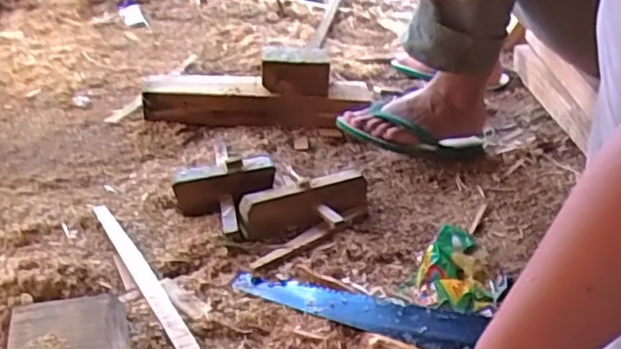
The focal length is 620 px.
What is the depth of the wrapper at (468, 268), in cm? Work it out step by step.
Edge pixels: (424, 250), (498, 303)
Actual span ≈ 11.8 cm
Span in pixels = √((498 − 424)² + (303 − 250)²) = 91 px
Distance = focal length × actual span / span in pixels = 620 × 11.8 / 91 = 80.4 cm
